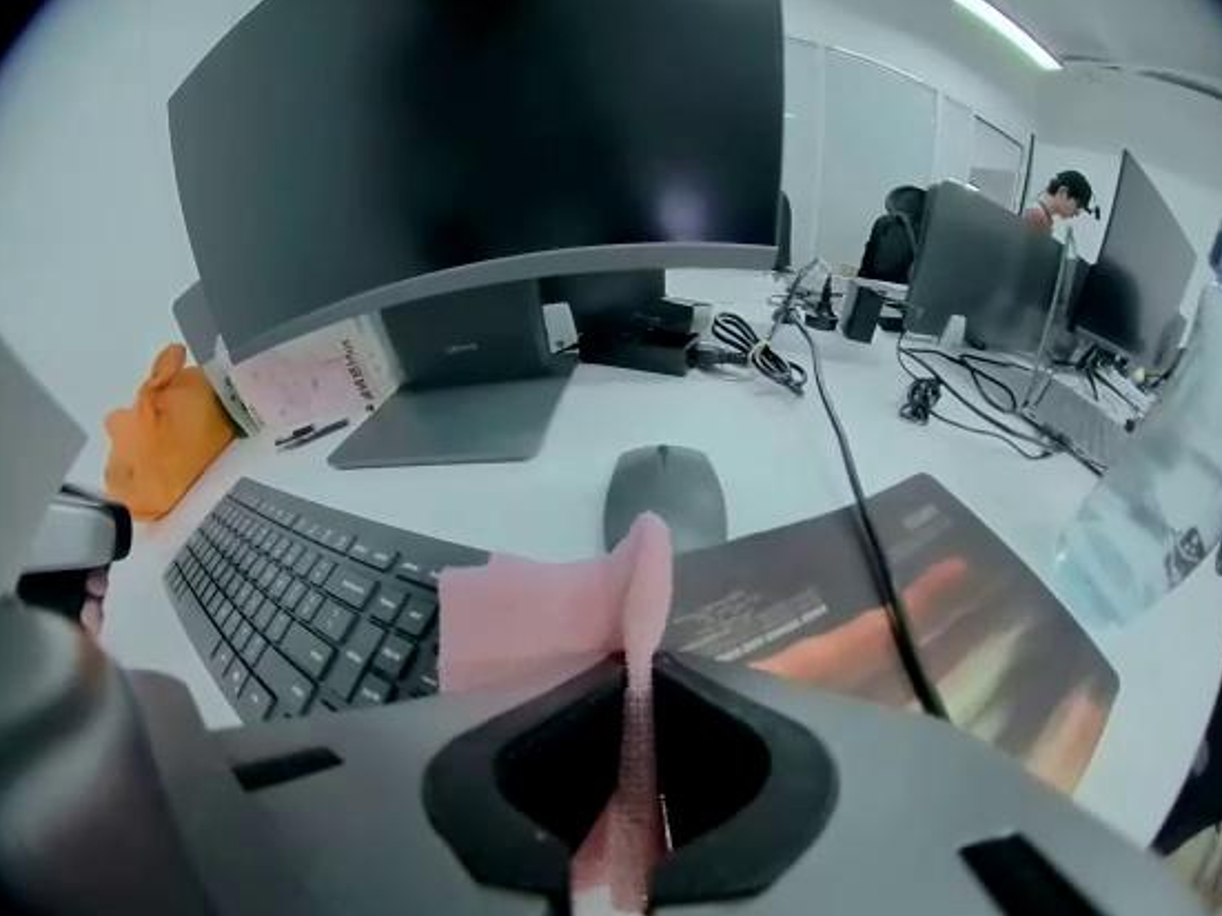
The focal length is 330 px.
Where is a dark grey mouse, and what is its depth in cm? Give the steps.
Location: (666, 497)
Edges: (606, 499), (724, 499)
Size in the image = 724 - 606 = 118 px
True size ≈ 5.8 cm
Depth = focal length × true size / size in the image = 330 × 5.8 / 118 = 16.2 cm
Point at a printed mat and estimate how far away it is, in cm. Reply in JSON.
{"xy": [921, 615], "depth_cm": 12.9}
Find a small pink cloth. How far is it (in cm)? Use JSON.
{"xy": [540, 615], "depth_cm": 11.9}
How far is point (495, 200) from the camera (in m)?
0.165
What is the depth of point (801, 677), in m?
0.117
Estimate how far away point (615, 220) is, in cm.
17.6
